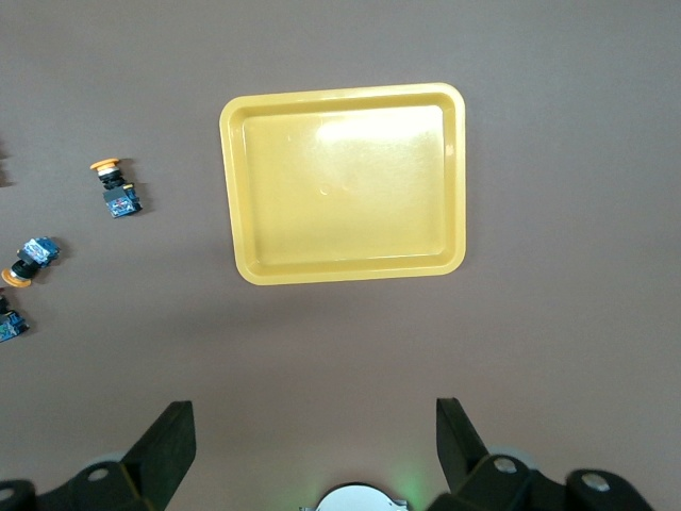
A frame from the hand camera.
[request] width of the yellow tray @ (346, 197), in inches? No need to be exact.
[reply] 13in.
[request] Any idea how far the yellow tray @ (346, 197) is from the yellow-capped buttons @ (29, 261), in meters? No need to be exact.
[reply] 0.48m.
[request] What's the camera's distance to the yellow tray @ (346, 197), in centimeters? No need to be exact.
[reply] 60cm.
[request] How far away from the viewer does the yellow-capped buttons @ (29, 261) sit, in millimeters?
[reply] 603mm.
